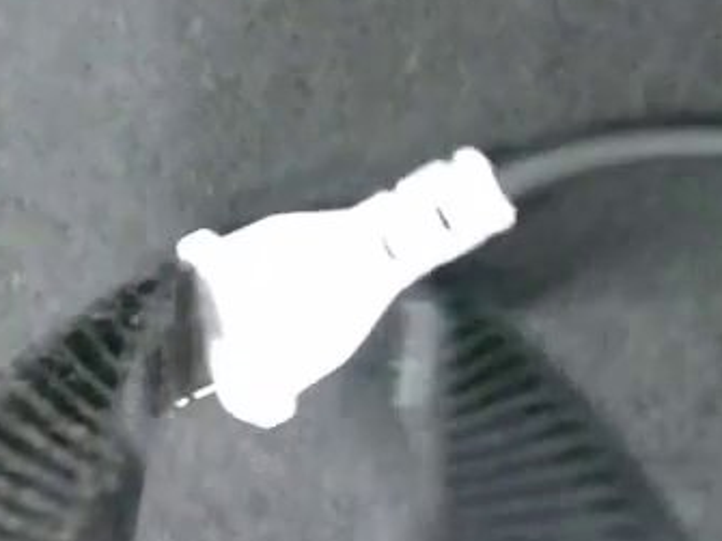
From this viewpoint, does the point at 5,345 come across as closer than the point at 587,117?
No

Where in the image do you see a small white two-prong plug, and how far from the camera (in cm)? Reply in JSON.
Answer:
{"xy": [328, 274], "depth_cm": 11.6}

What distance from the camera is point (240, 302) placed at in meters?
0.119

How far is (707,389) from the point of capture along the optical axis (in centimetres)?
12.2

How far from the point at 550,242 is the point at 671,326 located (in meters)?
0.017

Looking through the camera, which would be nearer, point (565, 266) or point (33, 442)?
point (33, 442)

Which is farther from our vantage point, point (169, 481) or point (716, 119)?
point (169, 481)

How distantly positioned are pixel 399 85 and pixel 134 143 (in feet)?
0.110

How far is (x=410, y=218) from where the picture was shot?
0.381ft

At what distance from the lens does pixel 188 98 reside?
114mm

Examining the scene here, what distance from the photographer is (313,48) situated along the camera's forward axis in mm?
109

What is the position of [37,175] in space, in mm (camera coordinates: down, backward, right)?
(-12, -122, -41)

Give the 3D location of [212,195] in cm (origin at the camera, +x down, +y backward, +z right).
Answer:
(-0.9, -12.0, -1.8)

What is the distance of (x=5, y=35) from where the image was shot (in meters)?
0.114

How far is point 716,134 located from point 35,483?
0.079m

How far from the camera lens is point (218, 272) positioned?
0.395 feet

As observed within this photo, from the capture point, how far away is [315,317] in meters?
0.118

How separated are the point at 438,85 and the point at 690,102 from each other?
1.06 inches
